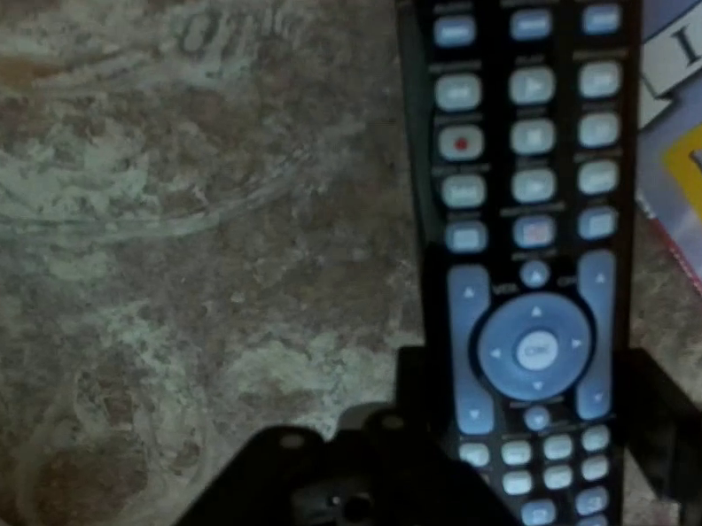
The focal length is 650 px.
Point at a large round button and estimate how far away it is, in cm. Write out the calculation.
Pixel: (534, 336)
Endpoints: (494, 386), (576, 304)
Size in pixels = √((576 − 494)² + (386 − 304)²) = 116 px
Actual size ≈ 2.5 cm
Distance from the camera = focal length × actual size / size in pixels = 650 × 2.5 / 116 = 14.0 cm
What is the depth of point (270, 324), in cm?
18.7
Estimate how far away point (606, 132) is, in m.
0.127
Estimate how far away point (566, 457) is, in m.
0.152
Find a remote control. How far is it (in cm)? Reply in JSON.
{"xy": [519, 46], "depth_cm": 11.9}
